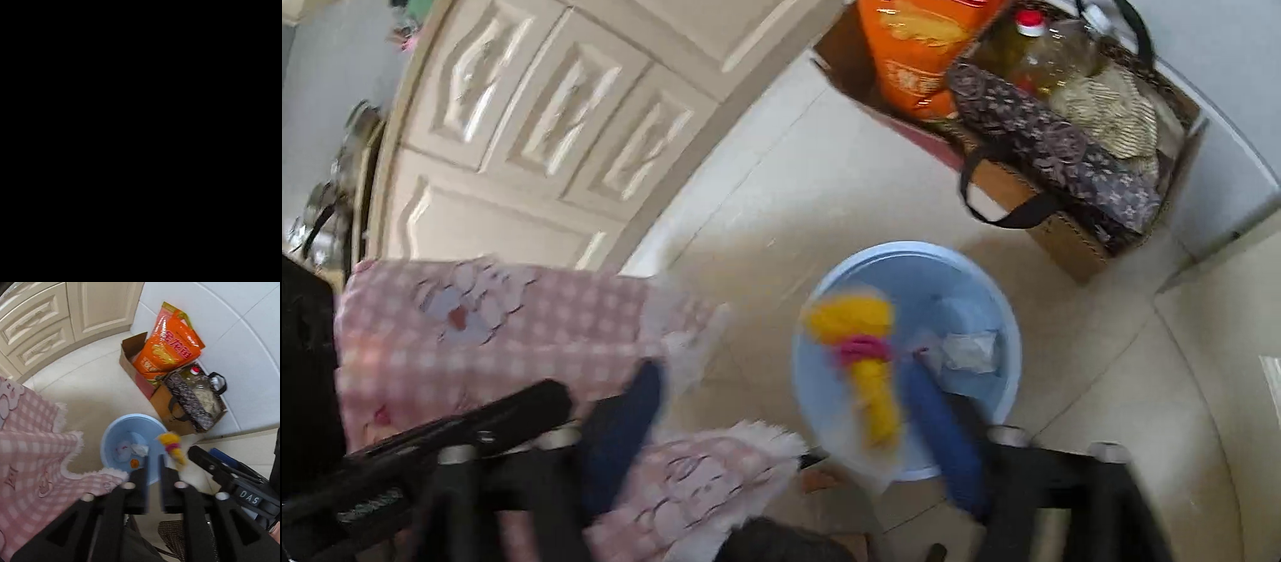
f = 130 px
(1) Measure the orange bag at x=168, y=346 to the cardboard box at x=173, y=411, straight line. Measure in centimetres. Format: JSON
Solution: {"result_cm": 30.1}
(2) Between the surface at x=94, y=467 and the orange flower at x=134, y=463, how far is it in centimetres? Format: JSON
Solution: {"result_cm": 21.7}
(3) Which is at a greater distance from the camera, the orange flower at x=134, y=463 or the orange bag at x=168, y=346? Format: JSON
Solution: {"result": "orange flower"}
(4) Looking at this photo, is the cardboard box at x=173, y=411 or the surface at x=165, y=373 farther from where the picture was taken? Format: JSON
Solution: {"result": "surface at x=165, y=373"}
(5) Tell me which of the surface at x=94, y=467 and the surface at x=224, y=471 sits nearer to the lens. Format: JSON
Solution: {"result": "surface at x=224, y=471"}
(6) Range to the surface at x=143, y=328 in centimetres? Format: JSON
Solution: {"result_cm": 70.5}
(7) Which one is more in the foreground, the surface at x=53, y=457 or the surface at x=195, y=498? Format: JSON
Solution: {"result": "surface at x=195, y=498"}
